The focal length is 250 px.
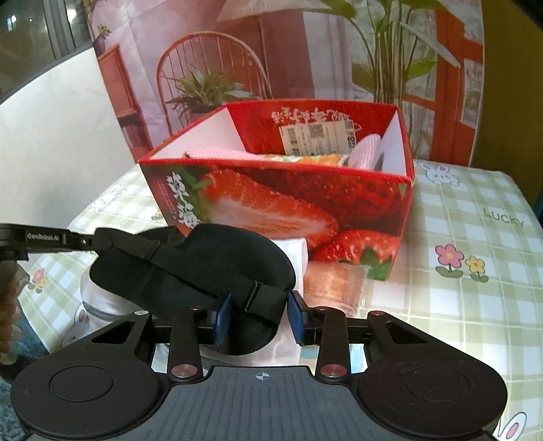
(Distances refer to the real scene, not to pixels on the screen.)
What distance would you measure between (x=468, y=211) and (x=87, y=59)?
4.759ft

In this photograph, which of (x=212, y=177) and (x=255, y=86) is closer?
(x=212, y=177)

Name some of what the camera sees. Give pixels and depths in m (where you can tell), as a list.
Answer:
- clear packet (336, 282)
- red strawberry box (285, 204): 0.236 m
- colourful cloth (305, 158)
- black sleep mask (210, 258)

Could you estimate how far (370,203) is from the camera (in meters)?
0.192

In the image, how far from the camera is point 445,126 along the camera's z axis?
397 mm

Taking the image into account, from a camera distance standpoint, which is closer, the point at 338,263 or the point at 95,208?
the point at 338,263

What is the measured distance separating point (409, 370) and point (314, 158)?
1.141 feet

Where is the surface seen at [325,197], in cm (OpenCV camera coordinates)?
(5.7, -3.3, 21.0)

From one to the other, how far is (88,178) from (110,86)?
1.550 feet

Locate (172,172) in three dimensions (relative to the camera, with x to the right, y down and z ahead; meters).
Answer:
(-0.100, -0.074, 0.275)

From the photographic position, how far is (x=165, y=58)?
60.4cm

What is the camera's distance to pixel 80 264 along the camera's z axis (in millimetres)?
369

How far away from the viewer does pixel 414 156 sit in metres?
0.479

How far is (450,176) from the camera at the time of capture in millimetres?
368

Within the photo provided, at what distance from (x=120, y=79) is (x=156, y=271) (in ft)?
3.208

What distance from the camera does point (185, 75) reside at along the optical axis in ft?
2.056

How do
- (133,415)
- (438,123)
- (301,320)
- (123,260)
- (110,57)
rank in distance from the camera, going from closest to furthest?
(133,415) → (301,320) → (123,260) → (438,123) → (110,57)

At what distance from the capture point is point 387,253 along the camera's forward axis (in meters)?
0.221
